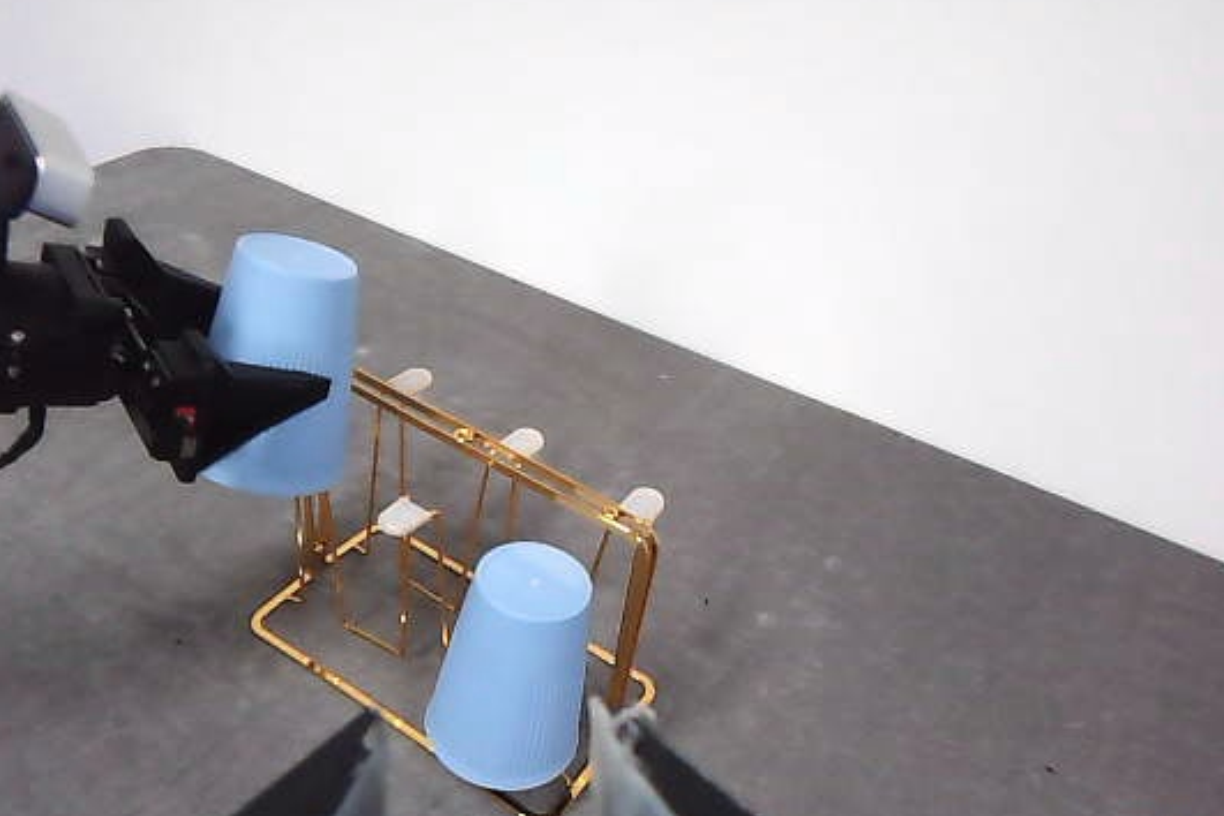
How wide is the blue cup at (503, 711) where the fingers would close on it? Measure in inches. About 2.7in, judging by the image.
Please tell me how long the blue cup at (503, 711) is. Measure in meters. 0.127m or so.
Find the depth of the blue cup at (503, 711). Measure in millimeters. Looks like 497mm.
